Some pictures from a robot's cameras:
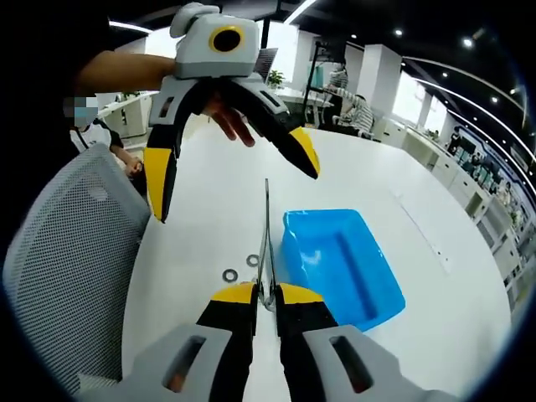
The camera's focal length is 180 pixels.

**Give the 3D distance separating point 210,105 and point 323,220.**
21.5 cm.

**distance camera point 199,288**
18.7 cm.

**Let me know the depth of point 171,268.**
19.7 cm.

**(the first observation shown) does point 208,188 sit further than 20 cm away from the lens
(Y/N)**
Y.

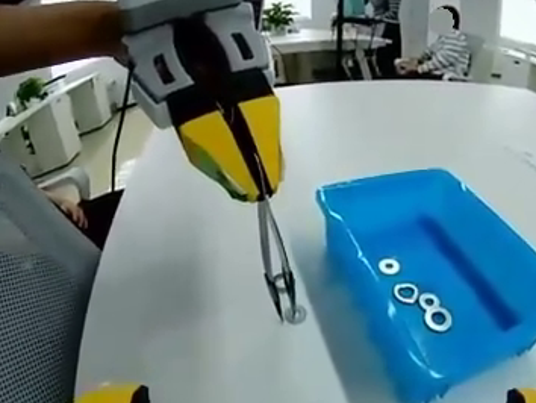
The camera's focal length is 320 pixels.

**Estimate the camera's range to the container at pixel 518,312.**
16.1 cm.

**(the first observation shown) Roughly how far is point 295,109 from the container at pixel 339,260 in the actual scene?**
262.6 cm.

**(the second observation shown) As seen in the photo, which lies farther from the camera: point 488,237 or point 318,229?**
Point 318,229.

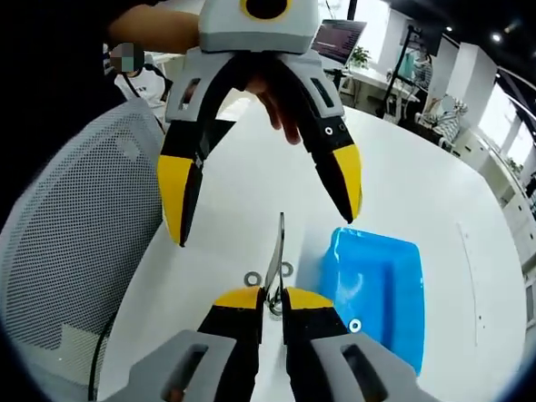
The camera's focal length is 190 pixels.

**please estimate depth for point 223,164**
32.3 cm.

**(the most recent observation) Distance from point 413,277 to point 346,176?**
17.3 cm.

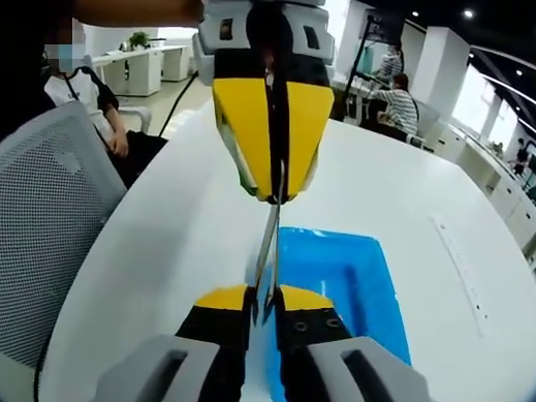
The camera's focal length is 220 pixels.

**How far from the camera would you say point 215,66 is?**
7.7 cm.

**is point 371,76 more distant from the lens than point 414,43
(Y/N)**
N.

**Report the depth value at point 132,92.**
258.4 cm.

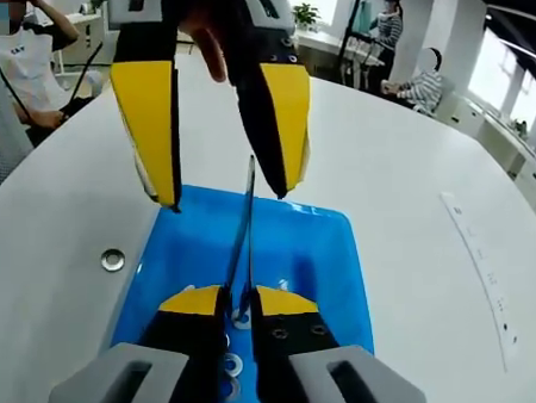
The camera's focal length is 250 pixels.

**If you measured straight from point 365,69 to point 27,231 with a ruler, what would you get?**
238.3 cm.

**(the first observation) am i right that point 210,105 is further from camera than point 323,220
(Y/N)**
N.

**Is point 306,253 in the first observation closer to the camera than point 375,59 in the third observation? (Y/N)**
Y.

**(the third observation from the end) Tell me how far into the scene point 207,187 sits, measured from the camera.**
28.5 cm.

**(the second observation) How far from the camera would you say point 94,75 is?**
335.5 cm.

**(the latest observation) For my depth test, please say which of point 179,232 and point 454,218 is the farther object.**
Point 454,218.

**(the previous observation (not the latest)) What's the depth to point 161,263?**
21.2 cm.

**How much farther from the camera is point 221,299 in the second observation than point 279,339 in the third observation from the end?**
7.2 cm.

